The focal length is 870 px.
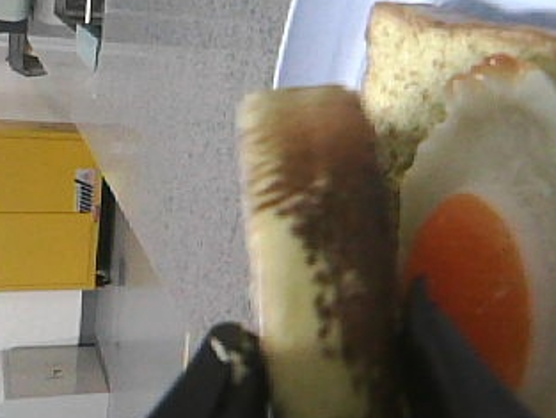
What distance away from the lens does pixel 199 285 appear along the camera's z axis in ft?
1.520

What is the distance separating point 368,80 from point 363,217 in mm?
114

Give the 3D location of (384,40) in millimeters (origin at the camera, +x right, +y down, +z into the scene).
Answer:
(25, -40, 203)

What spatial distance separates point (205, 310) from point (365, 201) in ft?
1.147

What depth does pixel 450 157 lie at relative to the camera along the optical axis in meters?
0.159

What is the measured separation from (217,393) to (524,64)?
0.081m

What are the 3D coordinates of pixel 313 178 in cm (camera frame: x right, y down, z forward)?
(0.4, -0.4, 10.5)

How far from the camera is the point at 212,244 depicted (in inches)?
17.31

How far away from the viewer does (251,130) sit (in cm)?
11.3

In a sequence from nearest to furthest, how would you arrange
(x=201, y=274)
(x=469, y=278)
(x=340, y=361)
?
1. (x=340, y=361)
2. (x=469, y=278)
3. (x=201, y=274)

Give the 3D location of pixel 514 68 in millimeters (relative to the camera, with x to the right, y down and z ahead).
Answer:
(40, -24, 145)

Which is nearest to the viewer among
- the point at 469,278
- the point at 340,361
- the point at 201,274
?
the point at 340,361

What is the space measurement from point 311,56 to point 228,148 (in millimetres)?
155

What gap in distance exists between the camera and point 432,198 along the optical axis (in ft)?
0.536

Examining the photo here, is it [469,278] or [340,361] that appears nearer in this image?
[340,361]

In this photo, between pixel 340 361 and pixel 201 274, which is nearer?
pixel 340 361

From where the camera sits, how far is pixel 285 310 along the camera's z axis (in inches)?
4.03

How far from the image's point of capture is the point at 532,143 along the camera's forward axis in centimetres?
13.9

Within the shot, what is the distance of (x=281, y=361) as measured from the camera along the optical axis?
0.102 metres

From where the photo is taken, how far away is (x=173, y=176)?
534mm

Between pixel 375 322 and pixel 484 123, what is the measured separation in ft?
0.199

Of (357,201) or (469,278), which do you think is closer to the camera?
(357,201)

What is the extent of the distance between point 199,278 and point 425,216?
12.12 inches
